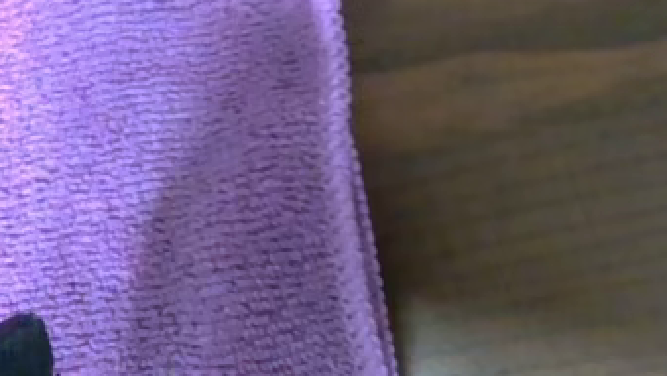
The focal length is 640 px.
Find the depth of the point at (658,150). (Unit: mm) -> 122 mm.
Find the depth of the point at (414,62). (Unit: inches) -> 5.0 in.
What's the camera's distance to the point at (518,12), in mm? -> 125 mm.
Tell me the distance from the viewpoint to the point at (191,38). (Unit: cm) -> 12.9 cm.
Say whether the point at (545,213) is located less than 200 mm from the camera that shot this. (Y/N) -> Y.
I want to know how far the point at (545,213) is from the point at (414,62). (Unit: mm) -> 40 mm.
